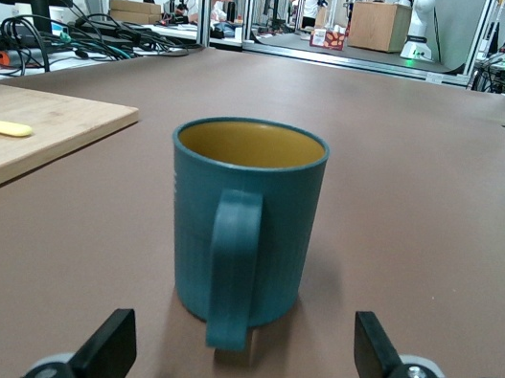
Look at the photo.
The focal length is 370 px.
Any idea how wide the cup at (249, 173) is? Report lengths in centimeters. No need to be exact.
Somewhere near 7 cm.
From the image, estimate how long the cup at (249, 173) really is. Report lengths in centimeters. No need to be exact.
Roughly 12 cm at its longest.
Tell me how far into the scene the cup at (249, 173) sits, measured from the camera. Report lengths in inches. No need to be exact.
The cup at (249, 173) sits about 6 in away.
